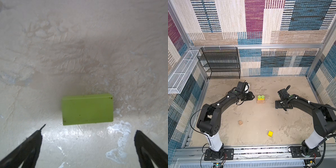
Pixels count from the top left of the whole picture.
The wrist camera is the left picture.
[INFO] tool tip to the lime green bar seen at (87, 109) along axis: 0.9 inches
